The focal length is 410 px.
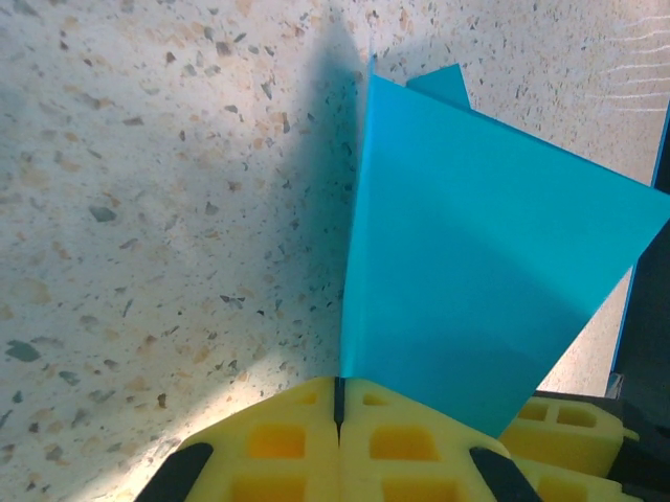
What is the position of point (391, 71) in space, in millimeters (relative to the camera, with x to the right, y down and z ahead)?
(16, -52, 119)

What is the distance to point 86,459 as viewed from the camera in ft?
0.26

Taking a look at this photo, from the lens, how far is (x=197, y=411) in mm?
95

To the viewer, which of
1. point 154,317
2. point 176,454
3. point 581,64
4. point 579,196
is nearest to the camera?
point 176,454

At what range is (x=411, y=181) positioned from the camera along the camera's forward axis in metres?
0.11

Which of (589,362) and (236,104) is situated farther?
(589,362)

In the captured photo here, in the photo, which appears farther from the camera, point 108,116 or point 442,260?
point 442,260

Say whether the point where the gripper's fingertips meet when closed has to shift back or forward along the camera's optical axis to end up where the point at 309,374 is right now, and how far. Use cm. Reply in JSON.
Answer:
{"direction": "forward", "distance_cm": 2.7}

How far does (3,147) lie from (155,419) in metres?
0.06

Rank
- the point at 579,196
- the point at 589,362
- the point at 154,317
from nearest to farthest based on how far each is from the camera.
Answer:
the point at 154,317 < the point at 579,196 < the point at 589,362

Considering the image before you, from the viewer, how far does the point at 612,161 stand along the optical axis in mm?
322

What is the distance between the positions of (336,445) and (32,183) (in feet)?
0.21

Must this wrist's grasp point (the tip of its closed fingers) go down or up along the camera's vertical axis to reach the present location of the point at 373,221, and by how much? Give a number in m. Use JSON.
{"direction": "up", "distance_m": 0.042}

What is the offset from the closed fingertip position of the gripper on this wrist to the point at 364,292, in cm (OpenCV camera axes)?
(0.7, -2.3, 1.8)

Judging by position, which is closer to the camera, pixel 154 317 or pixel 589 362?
pixel 154 317

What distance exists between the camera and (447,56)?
137 mm

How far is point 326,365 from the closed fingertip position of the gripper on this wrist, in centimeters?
3.1

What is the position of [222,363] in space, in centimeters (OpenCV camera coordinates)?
(-2.7, 2.7, 9.7)

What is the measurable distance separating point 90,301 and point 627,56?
0.37 meters

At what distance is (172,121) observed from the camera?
0.257ft

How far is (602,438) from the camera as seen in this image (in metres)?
0.11

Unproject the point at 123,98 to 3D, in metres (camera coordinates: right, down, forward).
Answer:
(-0.038, -0.027, 0.072)

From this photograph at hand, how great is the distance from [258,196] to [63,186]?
0.128 ft

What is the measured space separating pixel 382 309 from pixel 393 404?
0.122 ft

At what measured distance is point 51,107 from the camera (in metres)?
0.07

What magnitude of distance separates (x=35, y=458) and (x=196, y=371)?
0.03 metres

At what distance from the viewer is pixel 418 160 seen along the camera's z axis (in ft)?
0.35
